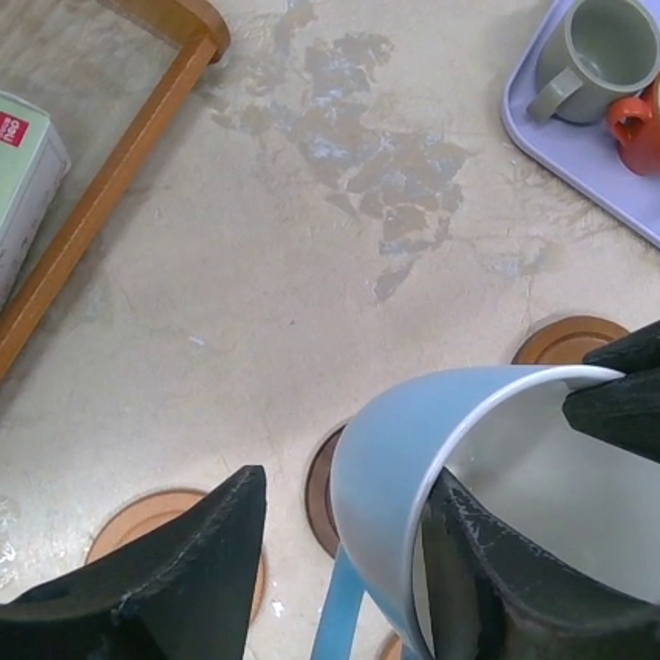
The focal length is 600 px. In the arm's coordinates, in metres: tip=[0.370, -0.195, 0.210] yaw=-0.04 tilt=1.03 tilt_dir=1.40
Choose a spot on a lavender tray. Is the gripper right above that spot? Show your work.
Lavender tray: pixel (615, 183)
Going straight down, the gripper lands at: (328, 478)
Offset right in the picture ≈ 0.216 m
Offset up in the picture ≈ 0.199 m
Picture right, in the arm's axes = (cos(yaw), sin(yaw)) = (cos(-0.04), sin(-0.04)) = (0.999, -0.040)
Picture up, in the arm's axes = (-sin(yaw), cos(yaw)) = (0.040, 0.999)
Move = offset right * picture right + offset up * picture up = 0.216 * (0.999, -0.040) + 0.199 * (0.040, 0.999) = (0.224, 0.190) m
Target = tip + move = (0.370, -0.195) + (0.224, 0.190) = (0.594, -0.005) m
Length of the move = sqrt(0.224^2 + 0.190^2) = 0.294 m
Lined up (within 0.02 m)? 0.294 >= 0.02, so no
